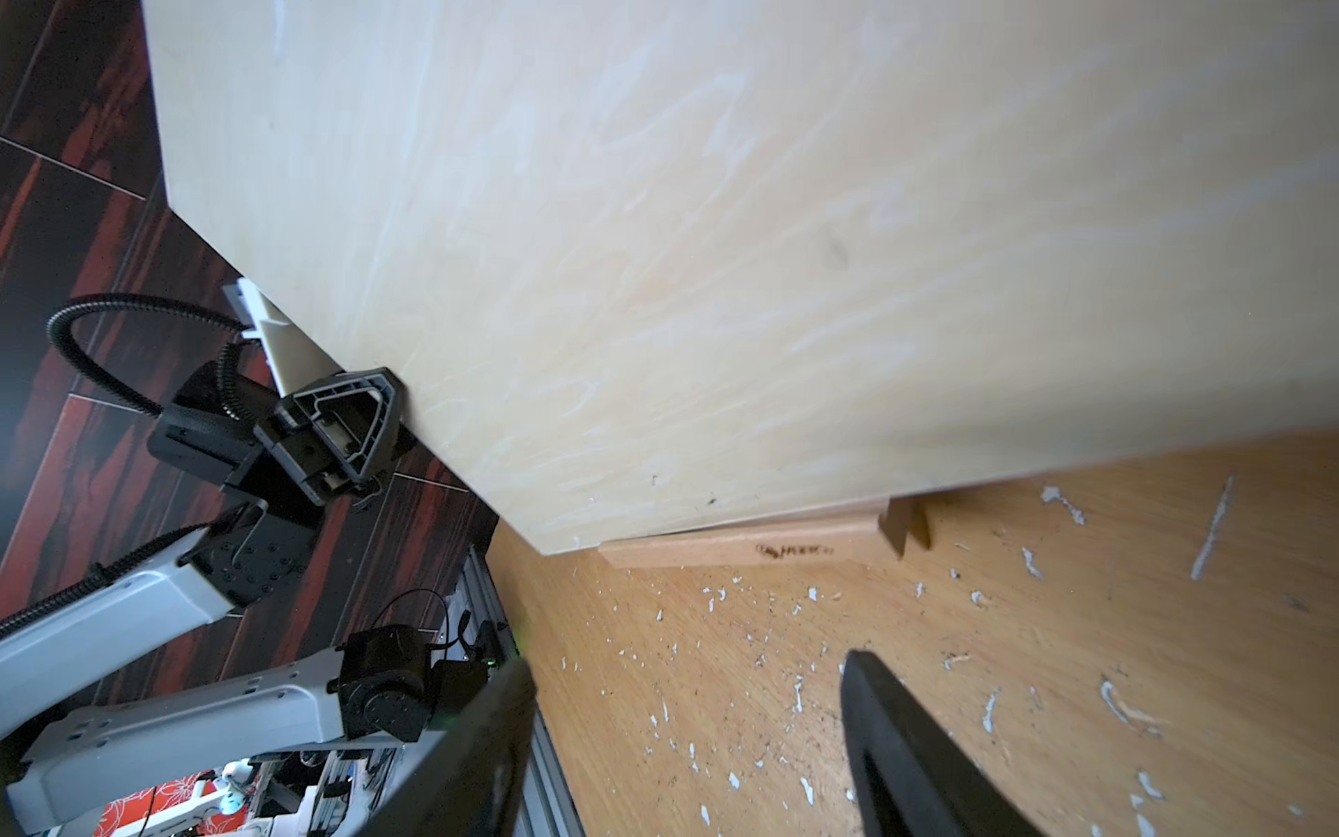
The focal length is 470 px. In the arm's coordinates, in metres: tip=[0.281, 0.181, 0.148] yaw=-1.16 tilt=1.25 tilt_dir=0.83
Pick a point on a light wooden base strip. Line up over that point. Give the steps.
Light wooden base strip: pixel (753, 546)
Spot straight below the gripper: (991, 716)
Gap right in the picture ~ -0.062 m
Gap up in the picture ~ 0.064 m
Picture right, in the arm's axes = (cos(yaw), sin(yaw)) = (cos(-1.16), sin(-1.16)) = (0.399, -0.917)
Picture up, in the arm's axes = (-sin(yaw), cos(yaw)) = (0.917, 0.399)
Move = gap right * picture right + gap up * picture up = -0.062 * (0.399, -0.917) + 0.064 * (0.917, 0.399) = (0.034, 0.082) m
Goal = tip + move = (0.281, 0.181) + (0.034, 0.082) = (0.315, 0.263) m
Length of the move = sqrt(0.034**2 + 0.082**2) = 0.089 m
Lined up before the move (within 0.02 m)? 0.089 >= 0.02, so no
